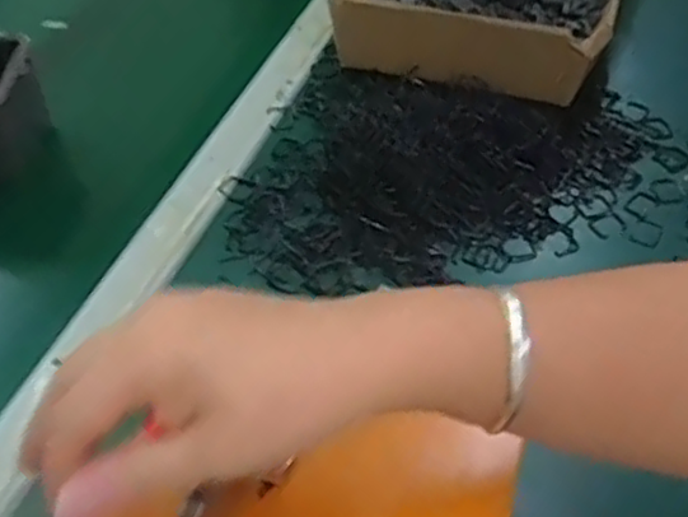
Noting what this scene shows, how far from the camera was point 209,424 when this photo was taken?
29.4cm

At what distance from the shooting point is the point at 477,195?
1.955 ft

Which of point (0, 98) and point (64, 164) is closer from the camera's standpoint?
point (0, 98)

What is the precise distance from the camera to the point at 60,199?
28.36 inches

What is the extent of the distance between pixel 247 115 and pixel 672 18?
0.397 metres

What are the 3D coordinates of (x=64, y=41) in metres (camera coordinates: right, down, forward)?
(-0.355, -0.278, 1.103)

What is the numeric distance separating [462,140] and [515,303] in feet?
1.011

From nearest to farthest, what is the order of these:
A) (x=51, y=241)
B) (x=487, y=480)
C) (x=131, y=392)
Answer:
(x=131, y=392), (x=487, y=480), (x=51, y=241)

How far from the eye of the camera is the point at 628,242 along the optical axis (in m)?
0.578

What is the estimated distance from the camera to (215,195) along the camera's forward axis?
24.75 inches

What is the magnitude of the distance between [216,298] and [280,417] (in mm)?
54

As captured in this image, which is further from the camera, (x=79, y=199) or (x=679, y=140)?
(x=79, y=199)

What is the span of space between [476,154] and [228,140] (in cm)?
20.4

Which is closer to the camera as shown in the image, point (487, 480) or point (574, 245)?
point (487, 480)

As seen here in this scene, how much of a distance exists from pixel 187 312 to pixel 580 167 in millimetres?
401

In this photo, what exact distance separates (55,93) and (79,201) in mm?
405

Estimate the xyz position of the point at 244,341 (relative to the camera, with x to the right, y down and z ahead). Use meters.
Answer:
(-0.035, 0.029, 0.304)

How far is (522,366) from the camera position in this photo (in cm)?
31.0

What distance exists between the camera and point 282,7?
1.012m

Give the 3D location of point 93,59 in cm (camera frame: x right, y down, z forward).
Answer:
(-33.3, -26.7, 115.2)

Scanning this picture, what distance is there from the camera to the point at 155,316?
31.2 cm

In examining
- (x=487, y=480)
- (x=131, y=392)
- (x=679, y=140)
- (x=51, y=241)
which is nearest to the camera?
(x=131, y=392)

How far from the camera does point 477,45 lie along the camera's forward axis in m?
0.659
